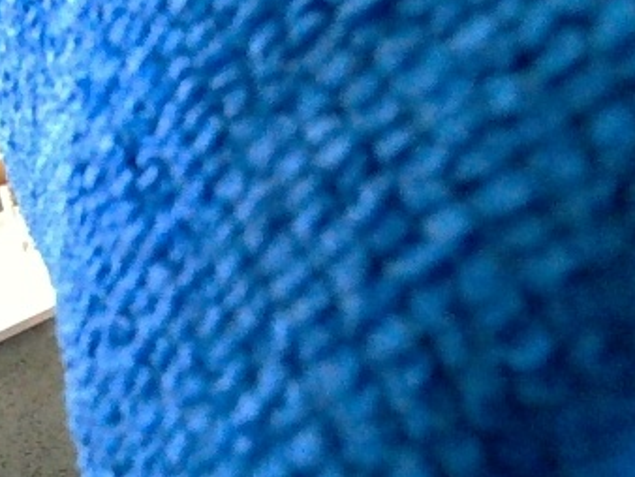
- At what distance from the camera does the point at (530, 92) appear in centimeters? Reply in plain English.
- Estimated at 5.5 cm.
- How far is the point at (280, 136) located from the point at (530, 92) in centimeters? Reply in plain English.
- The distance is about 1.9 cm.
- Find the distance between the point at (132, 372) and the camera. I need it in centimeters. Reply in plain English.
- 6.3 cm from the camera.
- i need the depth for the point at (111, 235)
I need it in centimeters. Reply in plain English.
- Looks like 6.6 cm.
